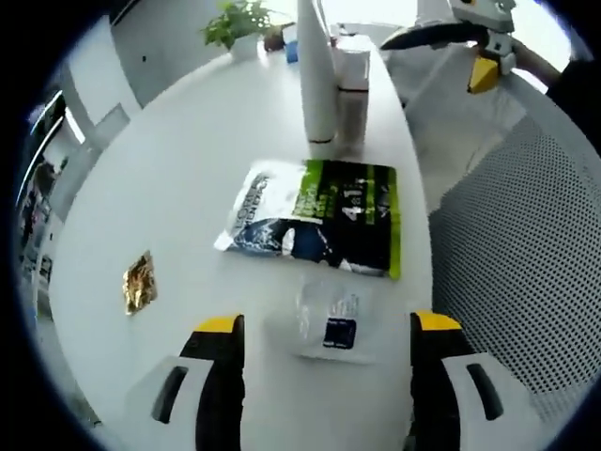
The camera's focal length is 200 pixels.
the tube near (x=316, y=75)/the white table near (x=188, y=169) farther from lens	the white table
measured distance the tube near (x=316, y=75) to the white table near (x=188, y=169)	21.4 cm
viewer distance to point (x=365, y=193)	18.1 cm
